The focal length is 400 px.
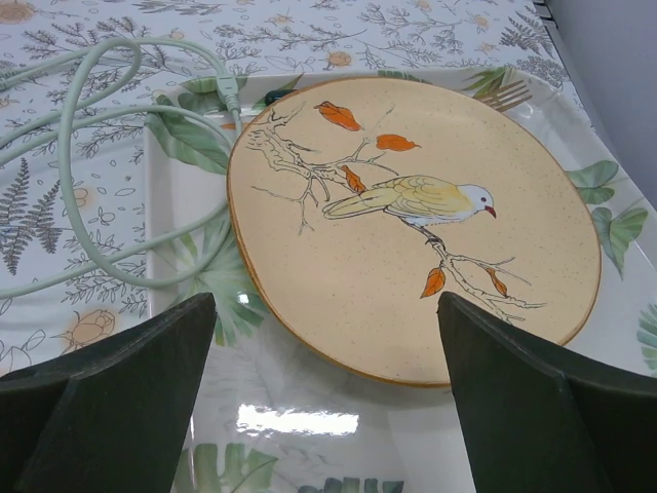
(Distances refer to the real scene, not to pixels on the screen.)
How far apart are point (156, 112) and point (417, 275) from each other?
18.3cm

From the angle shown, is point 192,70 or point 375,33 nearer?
point 192,70

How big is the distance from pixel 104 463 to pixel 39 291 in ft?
0.51

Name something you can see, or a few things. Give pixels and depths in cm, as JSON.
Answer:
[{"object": "tan plate", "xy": [411, 227], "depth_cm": 22.8}, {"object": "leaf-printed tray", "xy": [616, 236], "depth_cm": 26.4}]

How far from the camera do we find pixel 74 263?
20.7 centimetres

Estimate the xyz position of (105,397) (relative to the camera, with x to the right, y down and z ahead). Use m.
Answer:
(-0.043, 0.029, 0.078)

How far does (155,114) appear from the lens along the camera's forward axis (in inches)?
9.60

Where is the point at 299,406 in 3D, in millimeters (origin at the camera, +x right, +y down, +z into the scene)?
(-13, 70, 180)

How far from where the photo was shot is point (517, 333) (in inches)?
4.00

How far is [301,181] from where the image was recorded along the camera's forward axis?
9.12 inches

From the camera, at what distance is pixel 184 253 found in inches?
8.38

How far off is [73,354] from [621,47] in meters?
0.48

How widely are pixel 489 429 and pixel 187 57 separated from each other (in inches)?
12.36

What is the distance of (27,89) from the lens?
262 millimetres

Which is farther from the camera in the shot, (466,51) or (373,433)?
(466,51)

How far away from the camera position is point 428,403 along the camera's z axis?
18.8cm

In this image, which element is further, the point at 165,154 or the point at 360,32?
the point at 360,32

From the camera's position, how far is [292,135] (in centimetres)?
24.3
